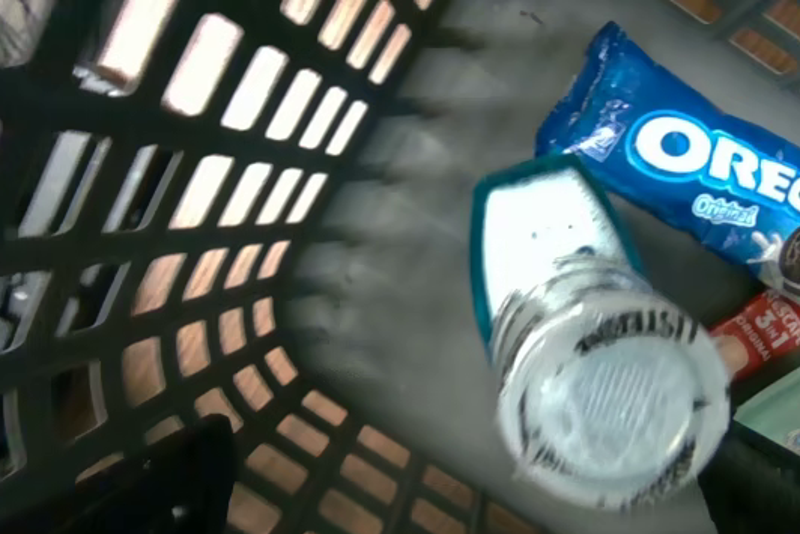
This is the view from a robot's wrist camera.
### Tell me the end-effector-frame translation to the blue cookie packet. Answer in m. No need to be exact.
Right by 0.13 m; up by 0.01 m; forward by 0.12 m.

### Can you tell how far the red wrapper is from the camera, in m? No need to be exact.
Around 0.22 m.

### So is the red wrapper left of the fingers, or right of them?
Right.

